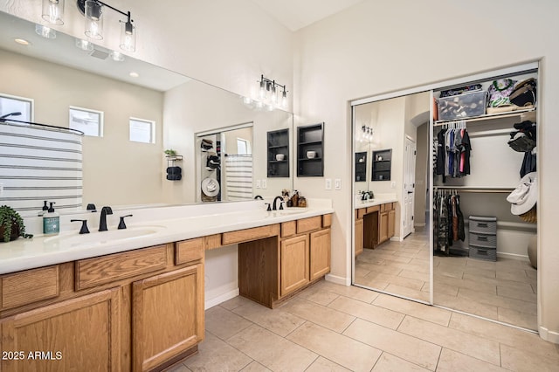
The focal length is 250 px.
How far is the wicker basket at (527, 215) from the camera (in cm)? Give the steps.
Endpoints: (536, 204), (536, 223)
Physical size: about 17.6 cm
Size in pixels = 223 - 204 = 19 px
Distance from the camera = focal length * physical size / size in pixels = 250 * 17.6 / 19 = 231.6 cm
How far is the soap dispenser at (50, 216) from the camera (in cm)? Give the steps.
Endpoints: (51, 201), (51, 235)
Physical size: about 19.7 cm
Size in pixels = 235 - 201 = 34 px
Distance from the camera = focal length * physical size / size in pixels = 250 * 19.7 / 34 = 144.9 cm
